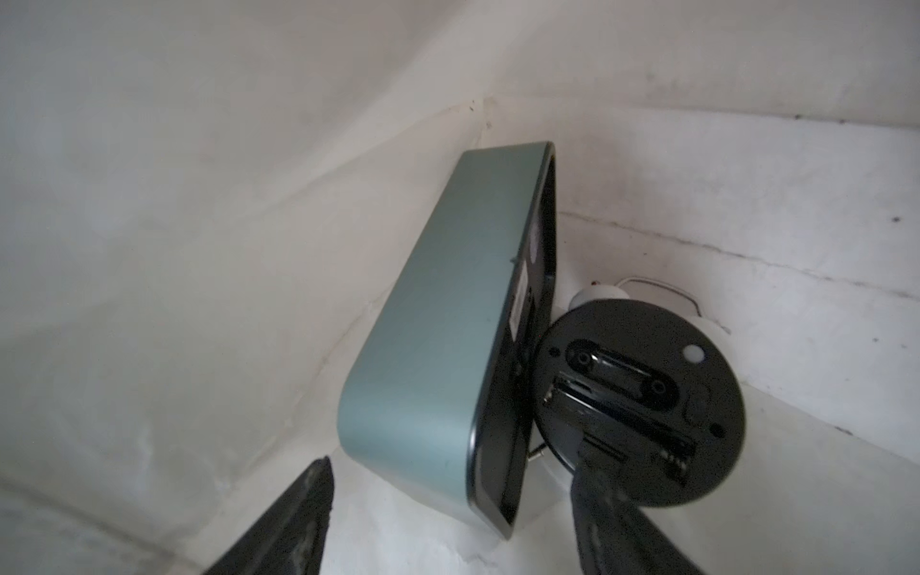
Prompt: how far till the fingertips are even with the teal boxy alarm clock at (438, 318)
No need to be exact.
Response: 3 centimeters

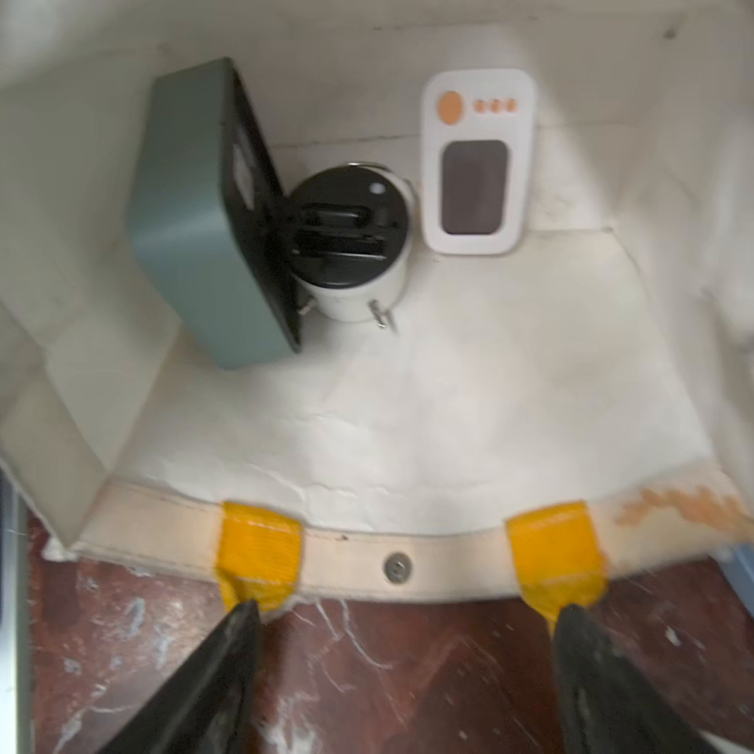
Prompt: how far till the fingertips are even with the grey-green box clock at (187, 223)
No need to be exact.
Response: 11 centimeters

